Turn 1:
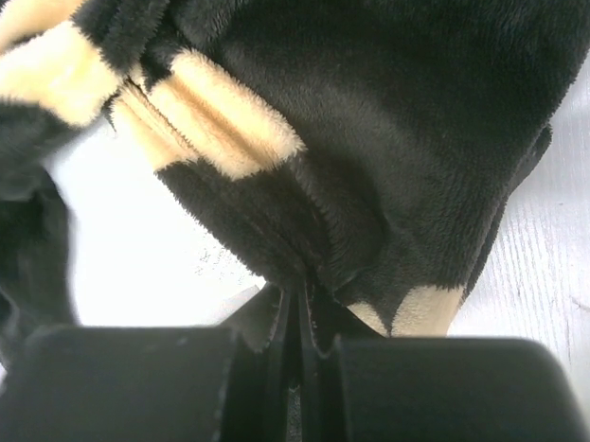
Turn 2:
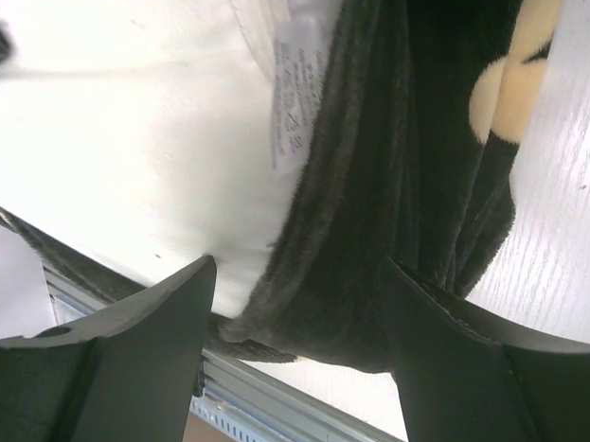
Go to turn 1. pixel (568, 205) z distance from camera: 6.9 in
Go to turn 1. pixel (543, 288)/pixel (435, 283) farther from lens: Pixel (543, 288)
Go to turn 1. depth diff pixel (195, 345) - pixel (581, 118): -5.1 in
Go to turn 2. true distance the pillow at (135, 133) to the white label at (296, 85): 2.3 in
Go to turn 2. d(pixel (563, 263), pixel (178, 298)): 9.3 in
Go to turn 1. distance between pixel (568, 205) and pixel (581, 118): 1.6 in
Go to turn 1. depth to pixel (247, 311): 3.6 in
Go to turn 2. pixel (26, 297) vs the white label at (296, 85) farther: Pixel (26, 297)
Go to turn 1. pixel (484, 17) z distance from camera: 5.4 in
